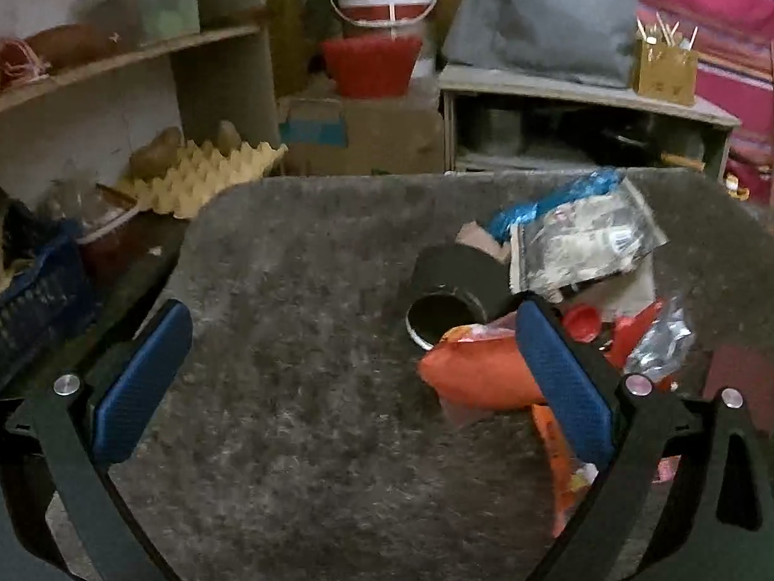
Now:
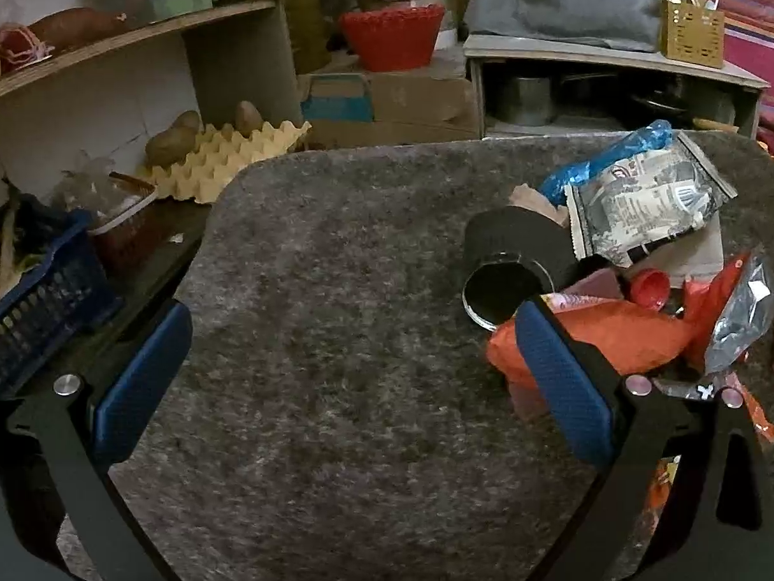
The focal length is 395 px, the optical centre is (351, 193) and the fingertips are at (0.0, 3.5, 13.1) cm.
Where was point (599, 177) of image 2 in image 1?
[542, 218]
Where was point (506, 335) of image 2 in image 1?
[436, 356]
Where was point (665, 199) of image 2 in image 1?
[599, 243]
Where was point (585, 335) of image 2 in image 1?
[509, 361]
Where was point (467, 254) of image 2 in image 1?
[414, 283]
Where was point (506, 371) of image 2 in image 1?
[437, 387]
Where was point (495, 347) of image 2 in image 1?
[426, 366]
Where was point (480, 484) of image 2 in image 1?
[411, 481]
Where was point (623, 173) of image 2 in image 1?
[564, 216]
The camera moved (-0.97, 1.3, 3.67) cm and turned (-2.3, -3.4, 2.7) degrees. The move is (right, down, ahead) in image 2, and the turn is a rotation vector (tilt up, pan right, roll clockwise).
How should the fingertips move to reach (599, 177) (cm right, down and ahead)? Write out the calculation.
Same point in image 1: (542, 218)
Lens distortion: too large to triangulate
Estimated depth ~ 25.0 cm
Right of the camera ~ 18.3 cm
Down from the camera ~ -1.2 cm
From the fingertips = (right, down, depth) - fingertips = (18.3, -1.2, 25.0) - (0.0, 3.5, 13.1) = (18.3, -4.7, 11.9) cm
Would closing now pinch that exact spot? no
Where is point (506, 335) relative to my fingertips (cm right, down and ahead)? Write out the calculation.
Same point in image 1: (436, 356)
Lens distortion: too large to triangulate
Estimated depth ~ 16.2 cm
Right of the camera ~ 7.1 cm
Down from the camera ~ 6.5 cm
From the fingertips = (right, down, depth) - fingertips = (7.1, 6.5, 16.2) - (0.0, 3.5, 13.1) = (7.1, 3.0, 3.1) cm
Would closing now pinch that exact spot? no
